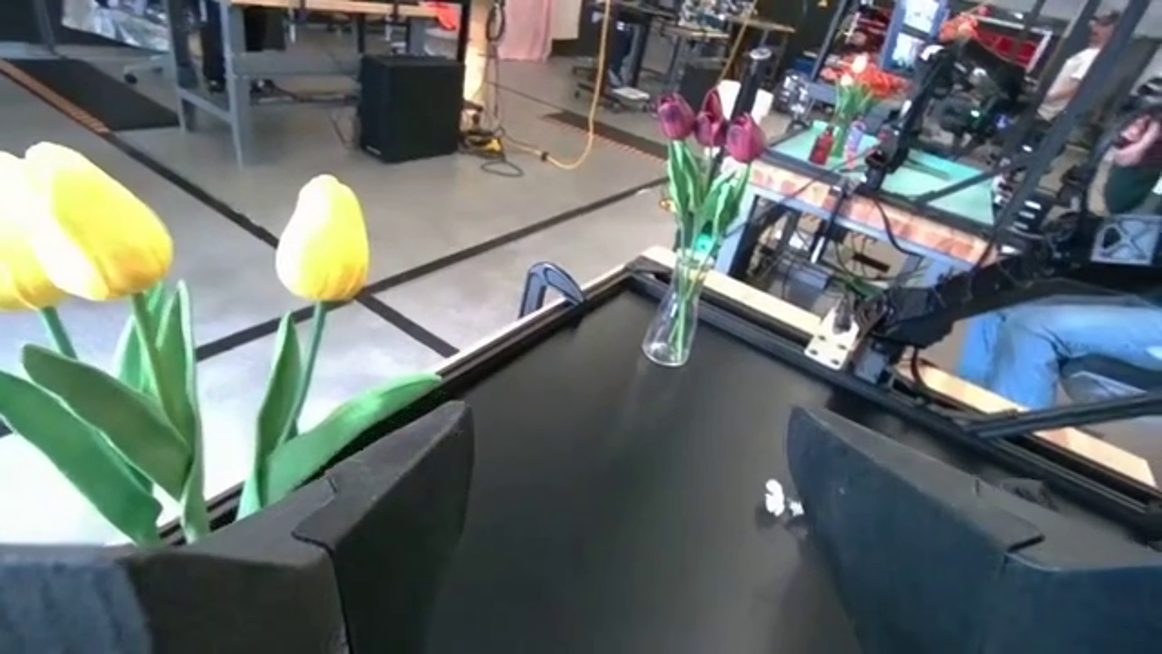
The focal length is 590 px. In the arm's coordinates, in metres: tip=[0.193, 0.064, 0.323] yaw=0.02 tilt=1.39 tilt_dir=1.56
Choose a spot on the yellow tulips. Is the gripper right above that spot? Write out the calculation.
Yellow tulips: at (109, 218)
Going straight down, the gripper lands: below the image
Gap right in the image ≈ -0.157 m
Gap up in the image ≈ 0.088 m
Image right, in the arm's axes = (cos(yaw), sin(yaw)) = (cos(0.02), sin(0.02)) = (1.000, 0.020)
Image up, in the arm's axes = (-sin(yaw), cos(yaw)) = (-0.020, 1.000)
Move = gap right × image right + gap up × image up = -0.157 × (1.000, 0.020) + 0.088 × (-0.020, 1.000) = (-0.159, 0.085) m
New position = tip + move = (0.193, 0.064) + (-0.159, 0.085) = (0.034, 0.149) m
Distance to move = √((-0.159)² + 0.085²) = 0.180 m
Lined up (within 0.02 m)? 0.180 ≥ 0.02, so no
